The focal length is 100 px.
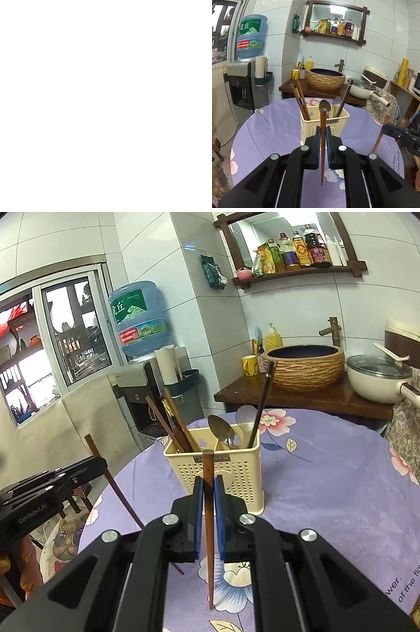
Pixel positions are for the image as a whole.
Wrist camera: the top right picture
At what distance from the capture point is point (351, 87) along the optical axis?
77.7cm

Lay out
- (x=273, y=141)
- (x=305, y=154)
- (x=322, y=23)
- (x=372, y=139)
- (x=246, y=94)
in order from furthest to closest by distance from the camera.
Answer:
(x=322, y=23) > (x=246, y=94) > (x=372, y=139) > (x=273, y=141) > (x=305, y=154)

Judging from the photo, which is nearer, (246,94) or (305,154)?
(305,154)

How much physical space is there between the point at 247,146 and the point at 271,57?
776mm

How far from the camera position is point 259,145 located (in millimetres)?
302

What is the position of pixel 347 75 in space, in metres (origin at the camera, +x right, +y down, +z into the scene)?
(0.382, -0.354, 1.129)

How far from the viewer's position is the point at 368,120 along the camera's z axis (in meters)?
0.501

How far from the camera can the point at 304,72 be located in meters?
1.048

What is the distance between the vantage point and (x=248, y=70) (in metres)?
0.567

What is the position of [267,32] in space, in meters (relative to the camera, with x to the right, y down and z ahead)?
(-0.468, -0.655, 0.649)

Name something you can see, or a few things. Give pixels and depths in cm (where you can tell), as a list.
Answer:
- woven basin (326, 80): 77.2 cm
- white pan (362, 89): 71.8 cm
- round table (267, 128): 38.6 cm
- cream perforated utensil holder (335, 126): 28.6 cm
- water dispenser (241, 83)
- brown chopstick (322, 152)

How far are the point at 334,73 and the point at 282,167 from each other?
105.9 centimetres

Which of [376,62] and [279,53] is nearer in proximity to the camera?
[279,53]

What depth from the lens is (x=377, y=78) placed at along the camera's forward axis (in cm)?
85.1

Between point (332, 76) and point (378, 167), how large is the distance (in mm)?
764

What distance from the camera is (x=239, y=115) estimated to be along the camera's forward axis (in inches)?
30.70

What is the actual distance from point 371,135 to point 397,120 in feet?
3.278

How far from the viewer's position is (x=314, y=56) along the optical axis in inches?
42.56
